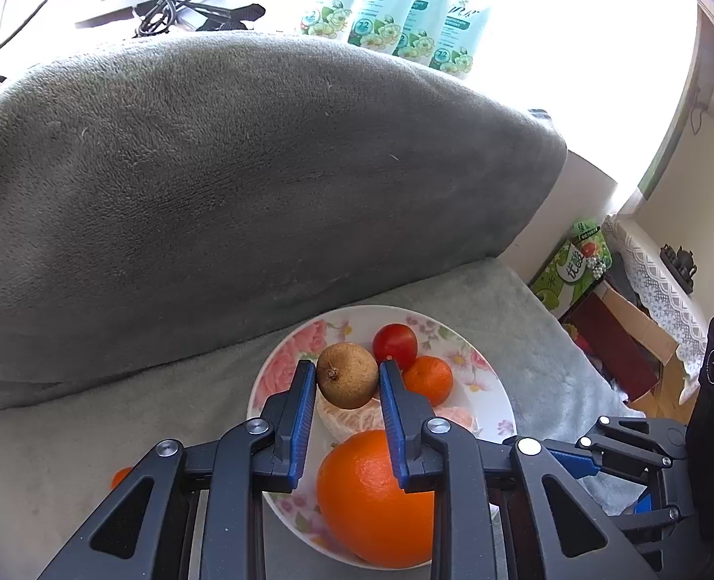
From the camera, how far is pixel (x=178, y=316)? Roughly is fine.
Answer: Close to 6 inches.
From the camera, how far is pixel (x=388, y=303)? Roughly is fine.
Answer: Close to 11 inches.
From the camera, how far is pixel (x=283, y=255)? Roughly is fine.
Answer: Close to 7 inches.
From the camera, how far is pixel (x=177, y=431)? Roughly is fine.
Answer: Close to 6 inches.
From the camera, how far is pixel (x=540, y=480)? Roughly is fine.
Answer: Close to 2 inches.
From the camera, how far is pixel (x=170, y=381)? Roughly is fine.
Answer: Close to 7 inches.
